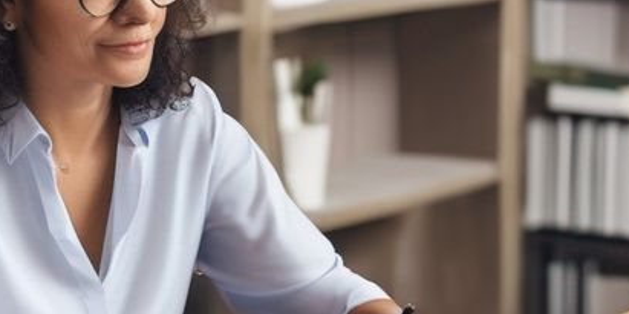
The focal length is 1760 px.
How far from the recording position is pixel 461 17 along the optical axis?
13.7 ft

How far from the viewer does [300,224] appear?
215 centimetres

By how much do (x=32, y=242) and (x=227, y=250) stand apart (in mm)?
290

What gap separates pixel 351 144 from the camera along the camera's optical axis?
4235 millimetres

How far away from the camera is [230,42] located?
342 centimetres

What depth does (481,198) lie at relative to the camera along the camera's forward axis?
423cm

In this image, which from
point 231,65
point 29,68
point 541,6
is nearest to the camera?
point 29,68

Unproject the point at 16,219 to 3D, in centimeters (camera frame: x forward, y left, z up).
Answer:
(194, 33, -7)

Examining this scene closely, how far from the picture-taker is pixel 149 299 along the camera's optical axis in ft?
6.57

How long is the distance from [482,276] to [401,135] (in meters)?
0.39

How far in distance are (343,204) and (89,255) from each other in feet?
5.75

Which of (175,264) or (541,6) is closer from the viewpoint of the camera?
(175,264)

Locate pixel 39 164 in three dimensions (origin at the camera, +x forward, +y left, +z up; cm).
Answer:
(195, 31, -1)

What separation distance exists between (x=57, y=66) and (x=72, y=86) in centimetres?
3

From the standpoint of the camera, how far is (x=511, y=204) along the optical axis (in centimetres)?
421

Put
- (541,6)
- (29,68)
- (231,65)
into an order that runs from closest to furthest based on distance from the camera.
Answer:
(29,68) < (231,65) < (541,6)

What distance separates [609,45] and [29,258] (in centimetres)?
254

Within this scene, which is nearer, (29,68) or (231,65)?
(29,68)

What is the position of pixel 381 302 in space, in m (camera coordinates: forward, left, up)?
(2.05, -0.08, -0.17)

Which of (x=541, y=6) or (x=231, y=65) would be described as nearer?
(x=231, y=65)

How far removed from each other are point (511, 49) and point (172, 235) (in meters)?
2.23

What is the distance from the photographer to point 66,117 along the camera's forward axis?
6.61 feet

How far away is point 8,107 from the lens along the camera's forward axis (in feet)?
6.39
